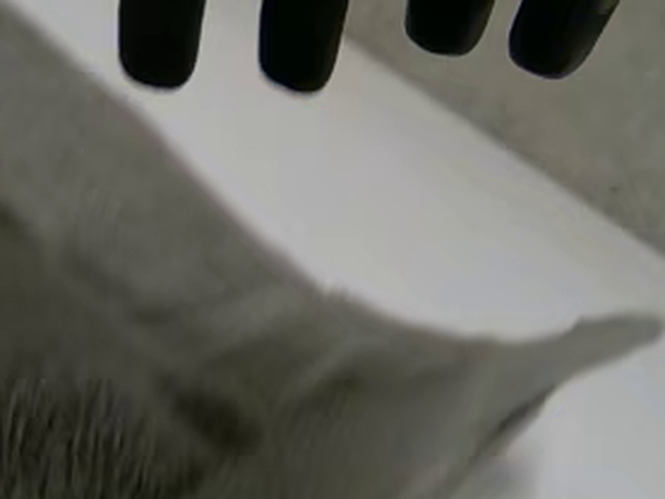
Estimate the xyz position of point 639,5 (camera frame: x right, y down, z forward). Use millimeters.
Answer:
(188, -151, 654)

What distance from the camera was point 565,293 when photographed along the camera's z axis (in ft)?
1.726

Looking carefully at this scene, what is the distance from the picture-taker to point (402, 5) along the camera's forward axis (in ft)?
2.273

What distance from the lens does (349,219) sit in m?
0.449

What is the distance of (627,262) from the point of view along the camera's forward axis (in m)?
0.629

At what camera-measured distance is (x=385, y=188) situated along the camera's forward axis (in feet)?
1.656

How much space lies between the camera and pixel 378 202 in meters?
0.483

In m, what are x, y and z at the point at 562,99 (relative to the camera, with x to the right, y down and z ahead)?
(0.149, -0.098, 0.679)

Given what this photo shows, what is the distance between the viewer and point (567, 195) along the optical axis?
68.0cm

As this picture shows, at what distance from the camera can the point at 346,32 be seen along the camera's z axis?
702mm

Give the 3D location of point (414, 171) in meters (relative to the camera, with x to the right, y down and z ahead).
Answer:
(0.043, -0.042, 0.550)

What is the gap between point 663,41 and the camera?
0.655 m
